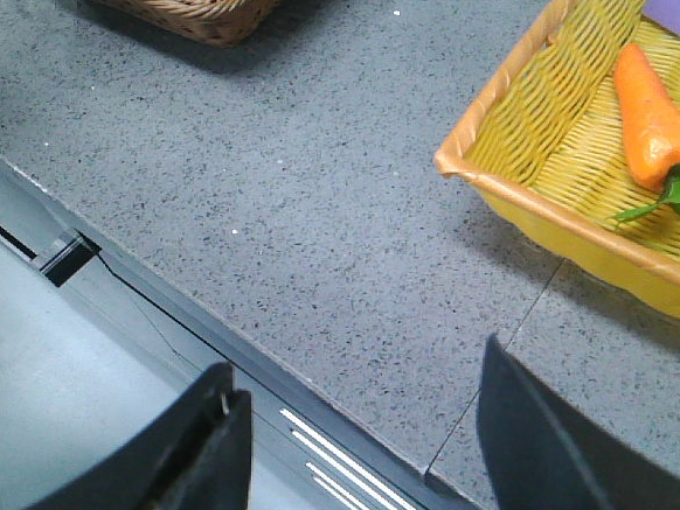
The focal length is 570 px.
the surface at (615,465) camera range	0.074 m
camera range to the surface at (162,252)	0.363 m
closer: the surface at (210,302) or the surface at (488,437)	the surface at (488,437)
